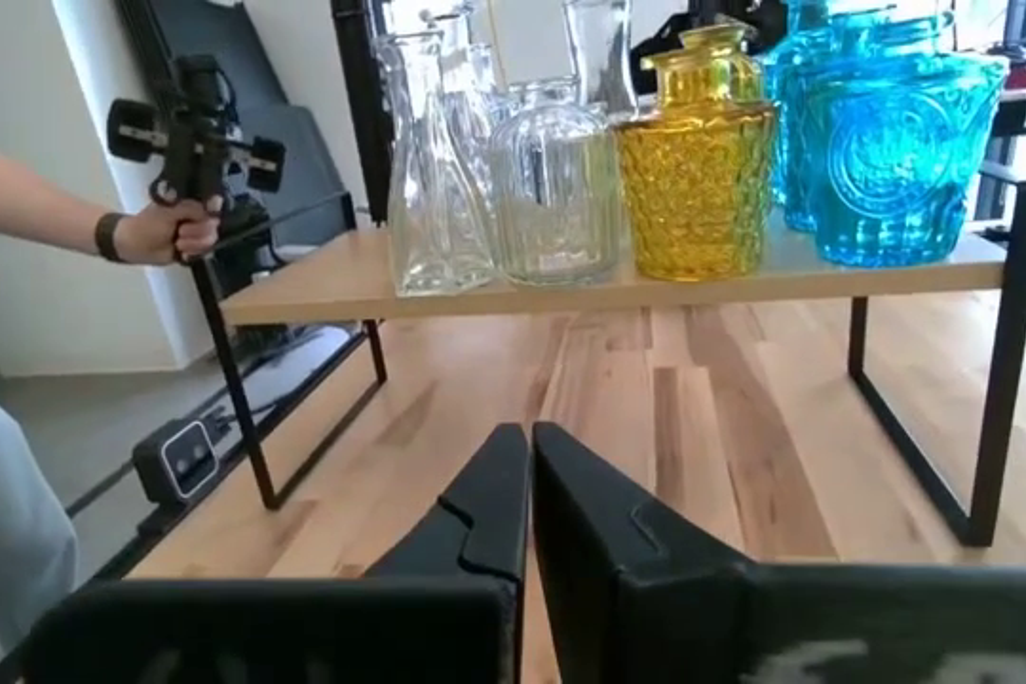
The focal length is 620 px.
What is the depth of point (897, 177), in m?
0.26
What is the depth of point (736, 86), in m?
0.27
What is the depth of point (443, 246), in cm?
32.9
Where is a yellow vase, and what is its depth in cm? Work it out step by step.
Location: (698, 149)
Edges: (622, 167), (772, 143)
Size in pixels = sqrt((772 - 622)**2 + (167 - 143)**2) = 152 px
Physical size ~ 6.5 cm
Depth = focal length * physical size / size in pixels = 620 * 6.5 / 152 = 26.5 cm
